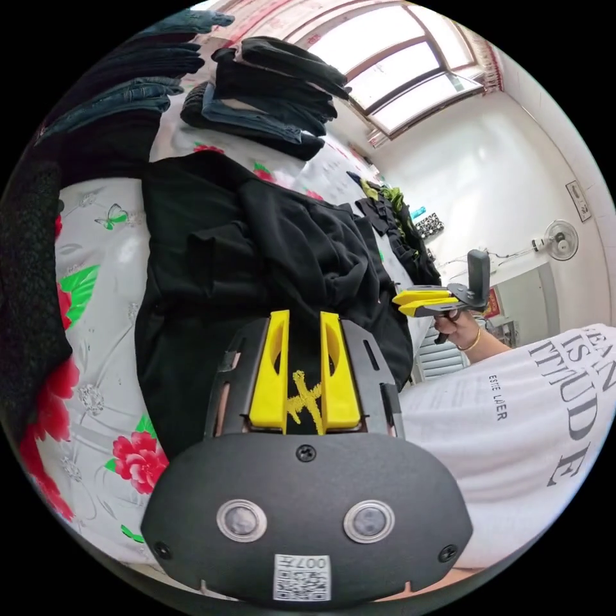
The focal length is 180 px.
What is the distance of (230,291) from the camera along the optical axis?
0.769 ft

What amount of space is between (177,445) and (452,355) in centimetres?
285.6

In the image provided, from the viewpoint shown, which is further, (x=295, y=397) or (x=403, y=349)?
(x=403, y=349)

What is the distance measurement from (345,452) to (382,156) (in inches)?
130.85

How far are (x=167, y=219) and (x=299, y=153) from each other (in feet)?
2.17

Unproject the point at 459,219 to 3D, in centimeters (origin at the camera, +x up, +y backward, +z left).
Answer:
(119.1, -164.4, -193.3)

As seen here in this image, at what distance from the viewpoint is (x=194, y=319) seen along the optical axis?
208 mm

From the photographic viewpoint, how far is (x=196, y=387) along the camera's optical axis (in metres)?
0.19

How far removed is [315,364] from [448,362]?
2.69 m

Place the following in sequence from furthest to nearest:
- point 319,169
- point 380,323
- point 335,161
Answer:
point 335,161, point 319,169, point 380,323

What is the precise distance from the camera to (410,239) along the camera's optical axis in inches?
37.65

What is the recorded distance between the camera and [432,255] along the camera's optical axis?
6.683 feet

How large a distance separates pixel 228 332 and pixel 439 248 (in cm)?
267.4

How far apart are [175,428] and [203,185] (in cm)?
40.0

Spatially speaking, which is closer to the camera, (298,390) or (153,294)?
(153,294)

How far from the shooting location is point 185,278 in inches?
7.73

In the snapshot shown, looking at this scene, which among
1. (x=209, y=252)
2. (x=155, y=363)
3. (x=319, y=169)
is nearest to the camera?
(x=155, y=363)

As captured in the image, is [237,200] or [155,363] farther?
[237,200]

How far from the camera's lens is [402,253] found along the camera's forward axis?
91.2cm

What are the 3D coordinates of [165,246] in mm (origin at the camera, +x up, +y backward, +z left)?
(91, -191, 197)

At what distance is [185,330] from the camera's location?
0.20m

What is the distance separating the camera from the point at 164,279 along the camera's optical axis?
0.583 feet

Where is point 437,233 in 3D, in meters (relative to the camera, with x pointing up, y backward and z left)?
(1.056, -1.905, -1.713)
